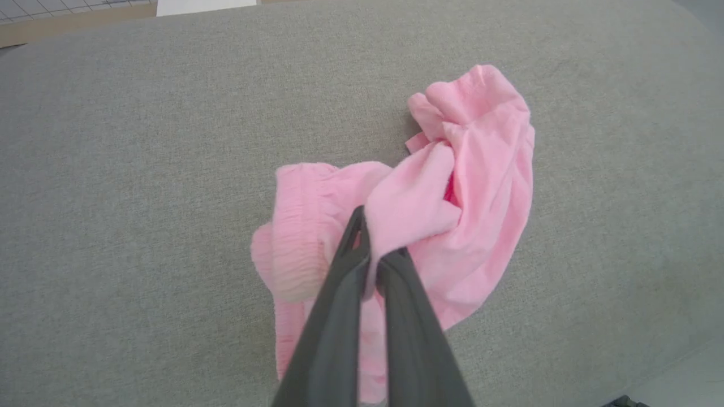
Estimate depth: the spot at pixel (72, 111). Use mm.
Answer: I'd estimate 245 mm.
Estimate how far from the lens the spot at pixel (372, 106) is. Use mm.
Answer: The depth is 269 mm.
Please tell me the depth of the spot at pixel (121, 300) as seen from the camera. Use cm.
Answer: I'd estimate 19.5 cm.
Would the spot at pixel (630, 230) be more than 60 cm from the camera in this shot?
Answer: no
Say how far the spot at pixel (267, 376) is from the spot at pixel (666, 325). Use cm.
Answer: It's about 35.5 cm.
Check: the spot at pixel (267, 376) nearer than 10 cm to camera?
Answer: no
